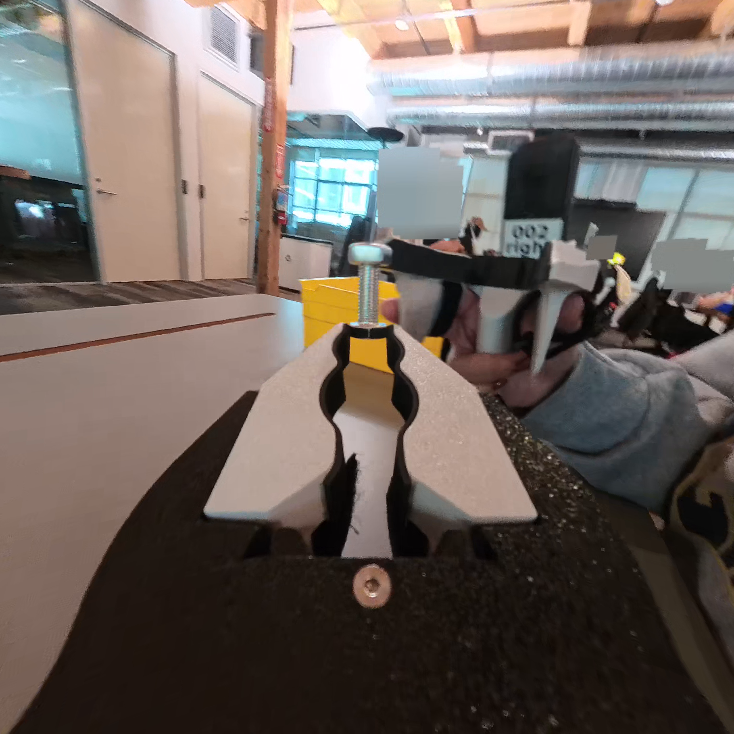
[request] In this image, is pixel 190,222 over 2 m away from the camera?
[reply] yes
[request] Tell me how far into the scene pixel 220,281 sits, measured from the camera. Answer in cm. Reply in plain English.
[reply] From the viewpoint of this photo, pixel 220,281 is 462 cm away.
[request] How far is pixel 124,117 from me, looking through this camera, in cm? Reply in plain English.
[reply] Pixel 124,117 has a depth from the camera of 320 cm.
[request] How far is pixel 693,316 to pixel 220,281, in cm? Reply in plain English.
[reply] Pixel 693,316 and pixel 220,281 are 591 cm apart.
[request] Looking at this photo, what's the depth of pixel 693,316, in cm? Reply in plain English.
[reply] From the viewpoint of this photo, pixel 693,316 is 366 cm away.
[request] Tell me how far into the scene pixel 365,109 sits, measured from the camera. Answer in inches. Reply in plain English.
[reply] The z-distance from the camera to pixel 365,109 is 176 in.
